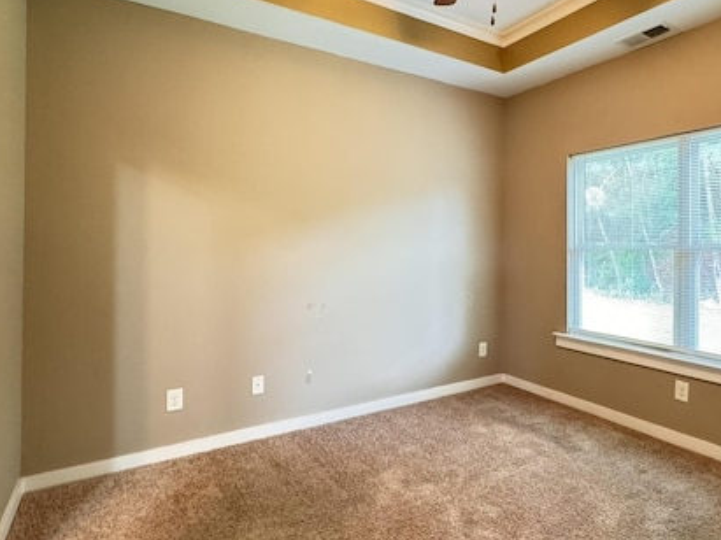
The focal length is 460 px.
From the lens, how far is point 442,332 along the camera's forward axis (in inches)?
149

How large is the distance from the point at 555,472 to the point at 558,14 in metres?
2.91

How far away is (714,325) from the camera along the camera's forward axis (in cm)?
253

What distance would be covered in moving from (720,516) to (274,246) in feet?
9.21

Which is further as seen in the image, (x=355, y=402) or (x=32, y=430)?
(x=355, y=402)

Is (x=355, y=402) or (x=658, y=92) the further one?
(x=355, y=402)

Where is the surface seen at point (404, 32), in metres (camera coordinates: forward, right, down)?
(3.02, 0.32, -1.61)

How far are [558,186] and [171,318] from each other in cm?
288

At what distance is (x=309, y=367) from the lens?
3279 millimetres

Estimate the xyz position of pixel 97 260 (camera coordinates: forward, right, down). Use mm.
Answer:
(2715, -1369, -63)

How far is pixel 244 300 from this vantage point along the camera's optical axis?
10.0 ft

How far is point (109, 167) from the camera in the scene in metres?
2.71

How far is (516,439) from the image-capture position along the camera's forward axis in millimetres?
2901

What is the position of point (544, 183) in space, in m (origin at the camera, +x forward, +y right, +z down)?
(3.58, 1.54, -0.72)

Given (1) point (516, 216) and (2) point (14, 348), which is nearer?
(2) point (14, 348)

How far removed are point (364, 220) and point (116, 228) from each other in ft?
4.96

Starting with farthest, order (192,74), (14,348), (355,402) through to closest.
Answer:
(355,402), (192,74), (14,348)

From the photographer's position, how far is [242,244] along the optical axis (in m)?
3.04

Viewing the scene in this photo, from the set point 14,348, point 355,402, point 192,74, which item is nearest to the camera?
point 14,348

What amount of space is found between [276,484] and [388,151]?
2.31 m

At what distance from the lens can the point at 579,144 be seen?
3.26m

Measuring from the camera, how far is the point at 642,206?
9.56 feet

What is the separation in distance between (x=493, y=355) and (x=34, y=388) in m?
3.18
